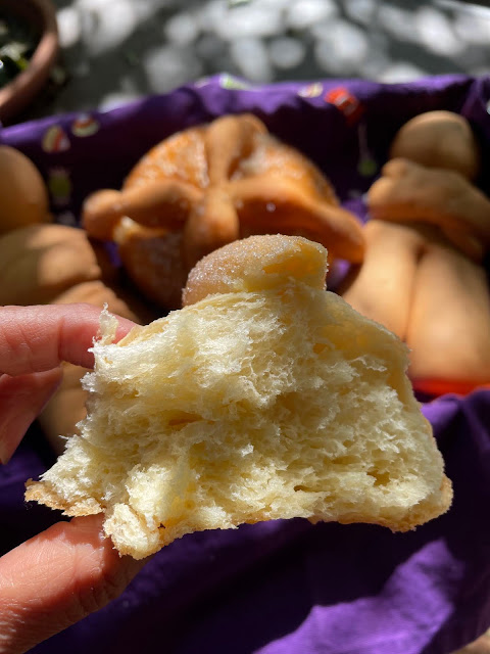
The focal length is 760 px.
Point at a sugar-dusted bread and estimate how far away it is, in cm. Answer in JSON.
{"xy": [250, 411], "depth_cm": 17.5}
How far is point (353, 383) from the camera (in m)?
0.18
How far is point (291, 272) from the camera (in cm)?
17.3
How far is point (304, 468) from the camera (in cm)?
17.5
